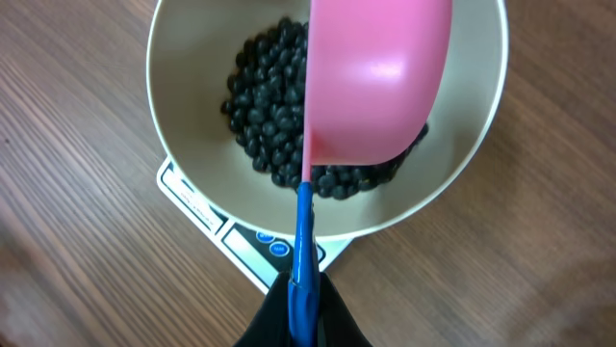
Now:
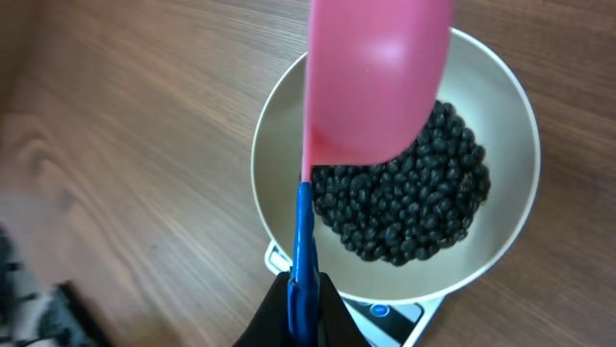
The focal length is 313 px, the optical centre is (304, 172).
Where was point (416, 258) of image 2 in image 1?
[331, 197]
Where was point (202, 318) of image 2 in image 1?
[66, 236]
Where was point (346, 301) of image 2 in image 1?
[244, 235]
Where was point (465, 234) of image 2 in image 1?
[389, 178]
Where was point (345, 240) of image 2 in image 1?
[258, 162]
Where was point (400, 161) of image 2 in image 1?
hidden
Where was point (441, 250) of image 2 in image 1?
[360, 192]
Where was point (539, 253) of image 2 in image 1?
[446, 213]
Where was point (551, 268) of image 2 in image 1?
[452, 228]
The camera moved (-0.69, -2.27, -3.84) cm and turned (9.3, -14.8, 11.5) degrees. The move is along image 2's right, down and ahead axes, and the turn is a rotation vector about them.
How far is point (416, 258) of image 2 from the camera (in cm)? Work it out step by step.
Same point in image 1: (331, 197)
Lens distortion: small
Corrected for the turn = (331, 197) rotated by (-9.3, 14.8, -11.5) degrees = (428, 237)
Parallax in y = 237 - 258 = -21 px
Pixels from centre = 237 - 172 = 65 px
Depth = (focal length * move down - pixels from centre * move ahead) / parallax = (313 * (-2.27) - 65 * (-3.84)) / (-21) = (-710.51 - (-249.6)) / (-21) = -460.91 / (-21) = 21.9 cm
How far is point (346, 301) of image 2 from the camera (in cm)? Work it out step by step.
Same point in image 1: (244, 235)
Lens distortion: small
Corrected for the turn = (244, 235) rotated by (-9.3, 14.8, -11.5) degrees = (344, 292)
Parallax in y = 292 - 301 = -9 px, too small to triangulate
Estimated depth: about 27.1 cm
